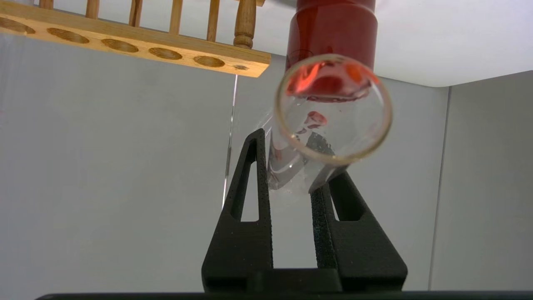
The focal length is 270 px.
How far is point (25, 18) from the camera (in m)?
0.15
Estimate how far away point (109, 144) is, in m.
0.37
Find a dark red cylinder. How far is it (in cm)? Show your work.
Pixel: (333, 29)
Edges: (289, 33), (376, 34)
Span in the image = √((376 − 289)² + (34 − 33)²) = 87 px
Actual span ≈ 7.3 cm
Distance = focal length × actual span / span in the image = 270 × 7.3 / 87 = 22.7 cm
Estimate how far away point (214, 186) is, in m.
0.41
